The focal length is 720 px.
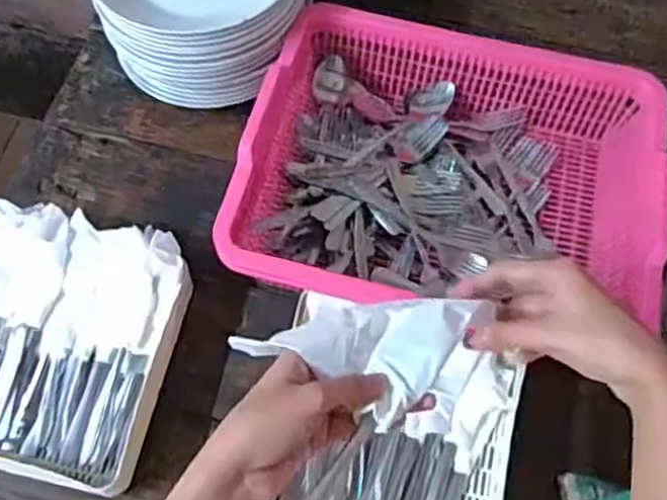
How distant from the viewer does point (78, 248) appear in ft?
2.25

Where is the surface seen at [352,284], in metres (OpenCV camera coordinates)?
(0.018, 0.030, 0.682)

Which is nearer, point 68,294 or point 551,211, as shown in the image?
point 68,294

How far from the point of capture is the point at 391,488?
2.171ft

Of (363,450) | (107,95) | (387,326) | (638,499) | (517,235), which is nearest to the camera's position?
(638,499)

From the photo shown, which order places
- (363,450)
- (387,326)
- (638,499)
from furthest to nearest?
(363,450) > (387,326) > (638,499)

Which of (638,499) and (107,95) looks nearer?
(638,499)

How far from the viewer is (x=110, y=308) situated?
67.8 centimetres

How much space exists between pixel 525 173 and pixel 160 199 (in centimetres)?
40.3

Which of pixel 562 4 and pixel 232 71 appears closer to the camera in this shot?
pixel 232 71

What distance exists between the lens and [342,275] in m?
0.68

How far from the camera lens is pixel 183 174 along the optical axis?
0.80 m

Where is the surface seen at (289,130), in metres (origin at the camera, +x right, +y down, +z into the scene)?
(-0.046, -0.128, 0.744)

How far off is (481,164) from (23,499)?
1.793 feet

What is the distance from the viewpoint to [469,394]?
0.68m

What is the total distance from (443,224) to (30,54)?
4.339 ft

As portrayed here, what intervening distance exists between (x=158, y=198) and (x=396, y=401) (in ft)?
1.45

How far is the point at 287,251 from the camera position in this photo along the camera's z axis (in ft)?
2.41

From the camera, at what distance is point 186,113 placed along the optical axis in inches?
32.21

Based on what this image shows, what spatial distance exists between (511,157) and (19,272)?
51.6 centimetres

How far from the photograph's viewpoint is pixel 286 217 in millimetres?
730

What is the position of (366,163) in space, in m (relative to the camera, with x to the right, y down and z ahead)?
(0.035, -0.093, 0.751)

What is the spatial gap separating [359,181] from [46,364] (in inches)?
13.69
